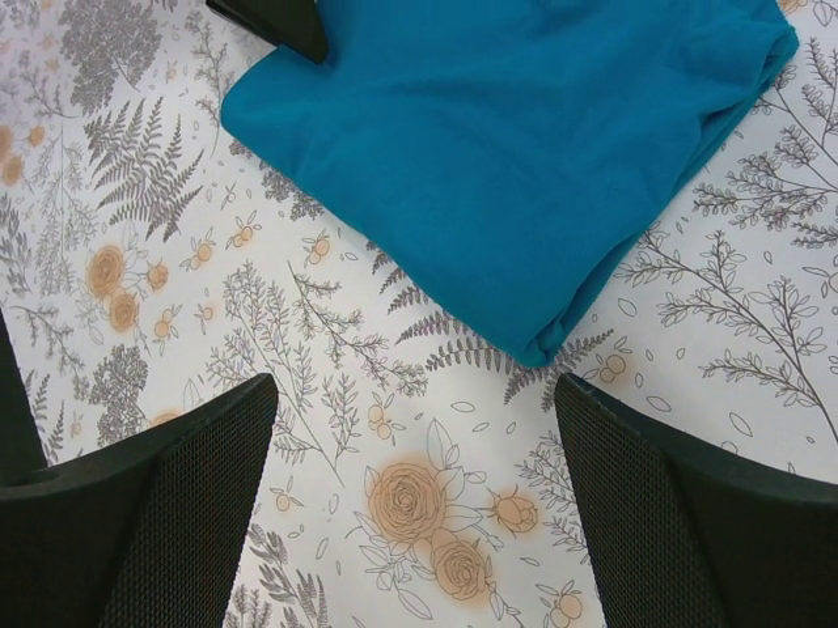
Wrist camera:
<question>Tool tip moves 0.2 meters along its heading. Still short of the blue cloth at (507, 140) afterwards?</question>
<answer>no</answer>
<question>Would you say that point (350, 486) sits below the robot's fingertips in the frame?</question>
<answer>yes</answer>
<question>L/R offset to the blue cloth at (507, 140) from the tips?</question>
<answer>right by 4.4 centimeters</answer>
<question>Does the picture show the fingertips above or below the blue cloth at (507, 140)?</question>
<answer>below</answer>
